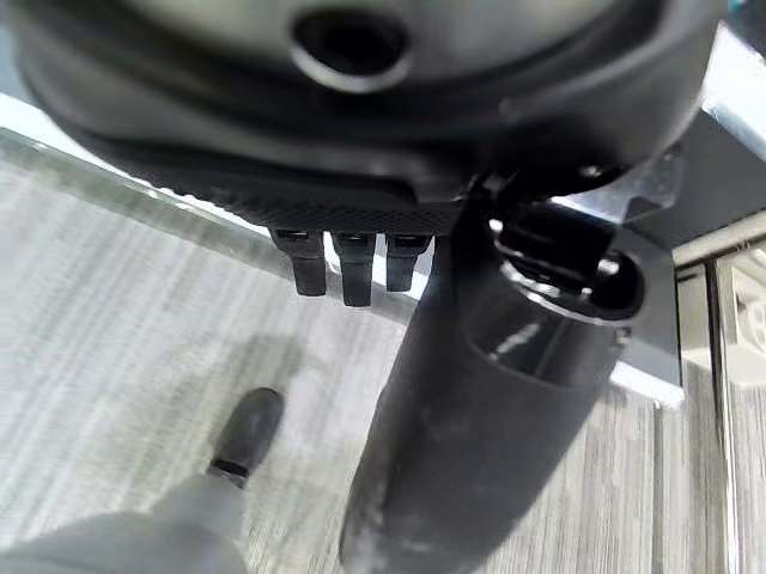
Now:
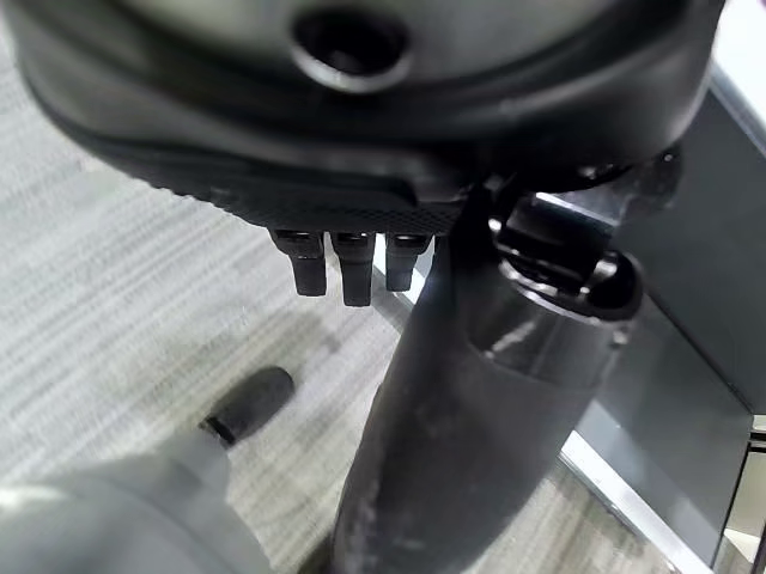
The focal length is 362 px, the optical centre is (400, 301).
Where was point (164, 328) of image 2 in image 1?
[123, 397]
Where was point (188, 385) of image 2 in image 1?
[174, 439]
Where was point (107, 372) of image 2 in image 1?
[86, 463]
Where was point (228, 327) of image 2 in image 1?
[187, 369]
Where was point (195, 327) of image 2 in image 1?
[154, 383]
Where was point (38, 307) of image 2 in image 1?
out of view
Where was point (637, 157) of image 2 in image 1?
on the gripper
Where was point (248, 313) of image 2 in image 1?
[202, 349]
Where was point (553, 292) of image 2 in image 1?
on the gripper
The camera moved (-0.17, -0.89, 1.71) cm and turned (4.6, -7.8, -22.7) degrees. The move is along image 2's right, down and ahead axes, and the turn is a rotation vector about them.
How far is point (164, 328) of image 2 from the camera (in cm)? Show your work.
Same point in image 1: (123, 397)
Lens distortion: small
With the camera's turn undone = (123, 397) rotated by (-4.6, 7.8, 22.7) degrees = (172, 320)
Shift in x = 172 - 164 = 8 px, too small to triangulate
Estimated depth ~ 50.8 cm
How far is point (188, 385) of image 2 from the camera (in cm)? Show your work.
Same point in image 1: (174, 439)
Lens distortion: small
With the camera's turn undone = (174, 439) rotated by (-4.6, 7.8, 22.7) degrees = (194, 376)
Shift in y = 376 - 385 = -9 px, too small to triangulate
Estimated depth ~ 50.4 cm
